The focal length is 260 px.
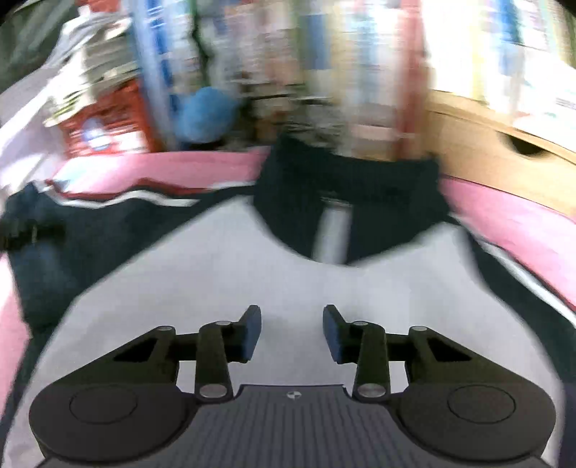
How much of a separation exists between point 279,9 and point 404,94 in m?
0.171

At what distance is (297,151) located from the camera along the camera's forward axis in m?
0.283

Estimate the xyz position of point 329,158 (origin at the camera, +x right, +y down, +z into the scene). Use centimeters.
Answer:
(4.0, -9.1, 27.9)

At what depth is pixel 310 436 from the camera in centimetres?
4.2

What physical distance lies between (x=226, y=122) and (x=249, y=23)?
133 millimetres

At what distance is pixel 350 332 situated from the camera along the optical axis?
0.093 m

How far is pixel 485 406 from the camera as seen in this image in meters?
0.041

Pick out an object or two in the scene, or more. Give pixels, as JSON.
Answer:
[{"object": "jacket", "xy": [223, 273]}, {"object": "bed cover", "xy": [504, 223]}]

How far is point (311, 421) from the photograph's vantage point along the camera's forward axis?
4.6 cm

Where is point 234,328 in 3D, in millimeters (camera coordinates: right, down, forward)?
(-21, 31, 96)

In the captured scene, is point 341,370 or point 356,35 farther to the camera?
point 356,35

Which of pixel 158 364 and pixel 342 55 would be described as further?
pixel 342 55

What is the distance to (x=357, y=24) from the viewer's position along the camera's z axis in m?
0.213

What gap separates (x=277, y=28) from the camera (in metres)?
0.242

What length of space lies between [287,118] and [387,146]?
125mm

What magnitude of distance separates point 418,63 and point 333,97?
0.106 m

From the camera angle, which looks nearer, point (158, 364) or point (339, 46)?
point (158, 364)

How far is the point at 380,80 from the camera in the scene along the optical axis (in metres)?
0.245
